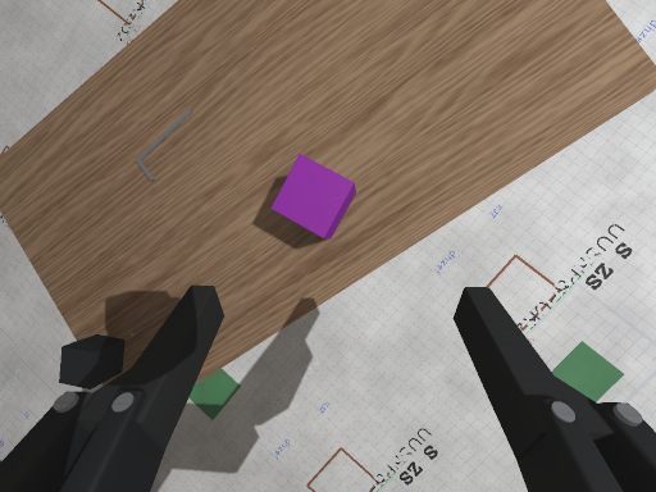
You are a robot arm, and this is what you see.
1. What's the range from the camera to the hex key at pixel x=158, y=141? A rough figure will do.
That's 26 centimetres.
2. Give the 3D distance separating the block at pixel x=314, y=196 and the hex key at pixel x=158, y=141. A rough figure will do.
Estimated: 18 centimetres.
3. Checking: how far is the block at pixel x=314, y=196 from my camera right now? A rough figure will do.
Close to 20 centimetres.
